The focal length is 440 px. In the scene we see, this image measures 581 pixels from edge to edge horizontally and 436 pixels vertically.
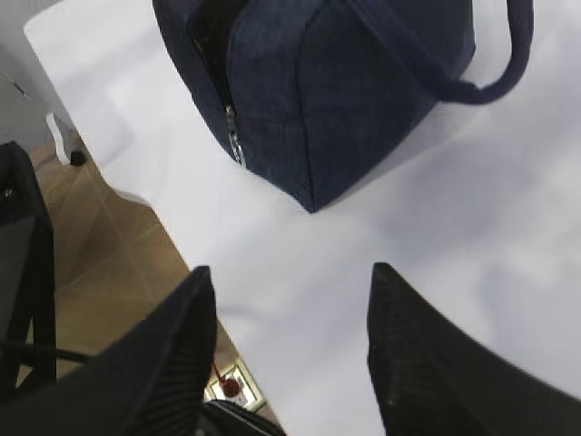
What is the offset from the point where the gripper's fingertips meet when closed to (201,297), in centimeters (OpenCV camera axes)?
(-1.9, -0.4, -2.1)

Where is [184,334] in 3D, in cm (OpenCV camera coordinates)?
(-2.1, 2.6, 8.8)

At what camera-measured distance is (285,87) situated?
275mm

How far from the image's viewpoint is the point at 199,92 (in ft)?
1.131

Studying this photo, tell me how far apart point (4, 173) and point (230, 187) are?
0.210 meters

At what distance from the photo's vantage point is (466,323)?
0.299 metres

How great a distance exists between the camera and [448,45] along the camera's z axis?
11.34 inches

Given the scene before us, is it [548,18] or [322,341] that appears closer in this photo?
[322,341]

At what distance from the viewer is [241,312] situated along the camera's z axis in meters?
0.338

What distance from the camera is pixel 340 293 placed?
33.0 centimetres

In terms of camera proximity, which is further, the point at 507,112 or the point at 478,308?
the point at 507,112

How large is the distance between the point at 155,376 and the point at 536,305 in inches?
11.47

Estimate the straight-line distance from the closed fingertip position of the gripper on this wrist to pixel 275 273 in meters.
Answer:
0.232

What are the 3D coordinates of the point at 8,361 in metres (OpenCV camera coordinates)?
(-0.229, 0.129, 0.362)

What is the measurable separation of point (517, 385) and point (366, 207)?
0.988 feet

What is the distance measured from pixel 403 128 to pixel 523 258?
0.124 meters

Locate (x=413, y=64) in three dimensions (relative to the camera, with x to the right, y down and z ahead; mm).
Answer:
(74, -84, 273)

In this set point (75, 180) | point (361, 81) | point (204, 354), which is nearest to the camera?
point (204, 354)

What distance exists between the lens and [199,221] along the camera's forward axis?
397 millimetres

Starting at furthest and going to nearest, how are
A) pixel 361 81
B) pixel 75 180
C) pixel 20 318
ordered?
pixel 75 180, pixel 20 318, pixel 361 81

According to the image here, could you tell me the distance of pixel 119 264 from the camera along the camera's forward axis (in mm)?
1390

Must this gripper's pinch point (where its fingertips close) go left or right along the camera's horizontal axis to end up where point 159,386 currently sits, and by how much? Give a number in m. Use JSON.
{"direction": "left", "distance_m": 0.020}

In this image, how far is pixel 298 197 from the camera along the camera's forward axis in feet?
1.190

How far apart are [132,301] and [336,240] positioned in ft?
3.616

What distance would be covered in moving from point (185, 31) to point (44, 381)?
0.326 meters

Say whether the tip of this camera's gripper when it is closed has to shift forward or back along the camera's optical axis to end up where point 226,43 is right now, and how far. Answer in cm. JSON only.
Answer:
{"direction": "forward", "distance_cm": 15.3}
